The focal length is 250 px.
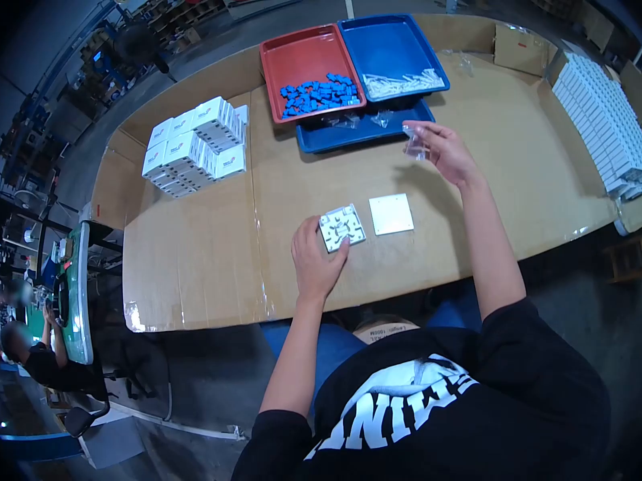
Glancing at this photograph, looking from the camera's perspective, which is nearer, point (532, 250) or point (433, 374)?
point (433, 374)

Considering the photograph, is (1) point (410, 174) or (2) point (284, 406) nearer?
(2) point (284, 406)

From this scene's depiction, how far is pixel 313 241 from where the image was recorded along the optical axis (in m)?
0.499

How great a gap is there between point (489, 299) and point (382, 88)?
1.819 ft

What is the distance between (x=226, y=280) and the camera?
1.913ft

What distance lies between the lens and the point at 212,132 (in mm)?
581

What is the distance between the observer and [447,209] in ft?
1.665

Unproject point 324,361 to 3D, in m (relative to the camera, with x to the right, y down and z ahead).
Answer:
(0.005, 0.270, 0.506)

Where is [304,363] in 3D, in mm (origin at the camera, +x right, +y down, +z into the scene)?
(-31, 221, 406)

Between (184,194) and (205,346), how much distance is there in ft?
3.107

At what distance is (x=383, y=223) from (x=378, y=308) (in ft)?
2.424

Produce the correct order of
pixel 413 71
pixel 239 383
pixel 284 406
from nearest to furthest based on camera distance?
pixel 284 406 → pixel 413 71 → pixel 239 383

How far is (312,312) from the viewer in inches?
18.17

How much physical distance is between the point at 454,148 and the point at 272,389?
0.521 meters

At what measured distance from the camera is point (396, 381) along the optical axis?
0.390 m

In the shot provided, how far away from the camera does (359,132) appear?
0.596 m

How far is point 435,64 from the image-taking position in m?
0.512

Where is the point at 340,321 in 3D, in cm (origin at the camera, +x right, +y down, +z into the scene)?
(8.6, 36.3, 106.9)

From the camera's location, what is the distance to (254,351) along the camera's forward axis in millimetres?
1155

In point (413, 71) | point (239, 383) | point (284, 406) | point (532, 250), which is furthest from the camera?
point (239, 383)

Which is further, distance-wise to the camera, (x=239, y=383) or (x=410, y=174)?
(x=239, y=383)

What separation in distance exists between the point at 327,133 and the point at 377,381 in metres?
0.597

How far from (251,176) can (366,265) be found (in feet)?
1.277
